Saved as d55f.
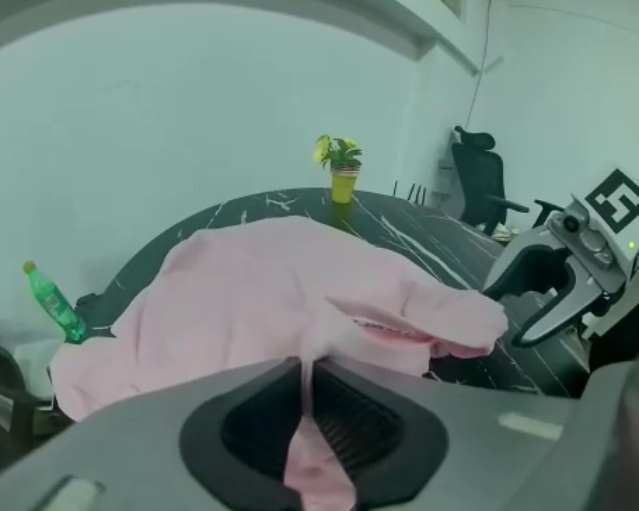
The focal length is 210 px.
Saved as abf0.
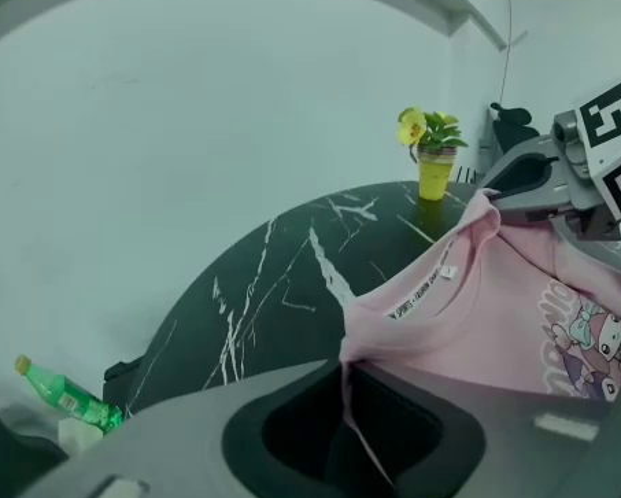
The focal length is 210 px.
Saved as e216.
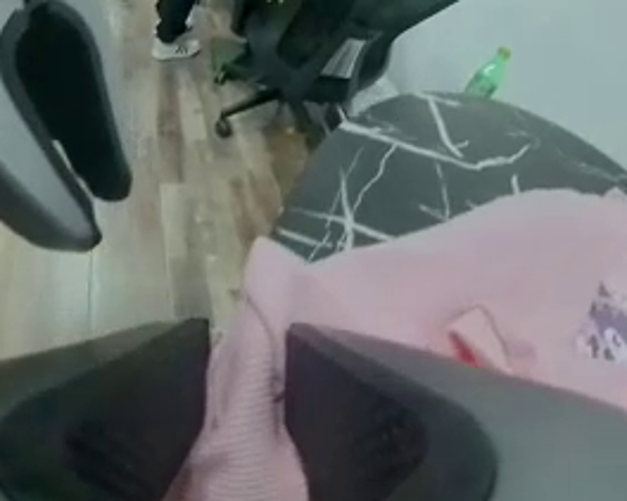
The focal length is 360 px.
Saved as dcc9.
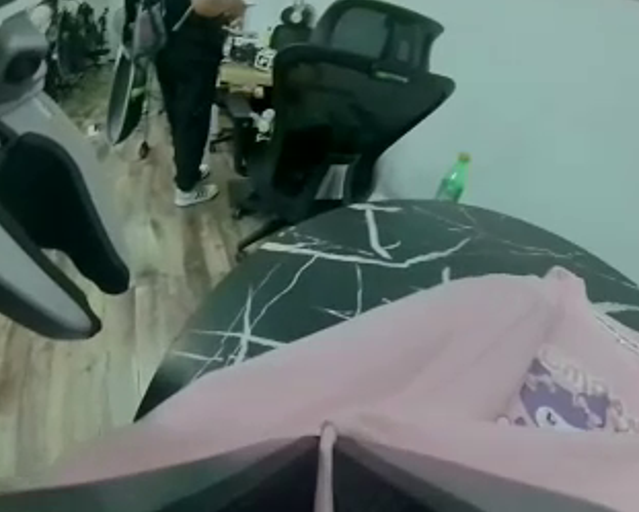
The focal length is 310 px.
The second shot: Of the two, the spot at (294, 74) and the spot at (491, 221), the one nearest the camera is the spot at (491, 221).
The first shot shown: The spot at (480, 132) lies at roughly 49.6 in from the camera.
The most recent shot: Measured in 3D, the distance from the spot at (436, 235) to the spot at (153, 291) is 44.8 in.
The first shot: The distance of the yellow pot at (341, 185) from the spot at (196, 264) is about 15.6 in.
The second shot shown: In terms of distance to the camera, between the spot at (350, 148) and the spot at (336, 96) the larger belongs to the spot at (350, 148).
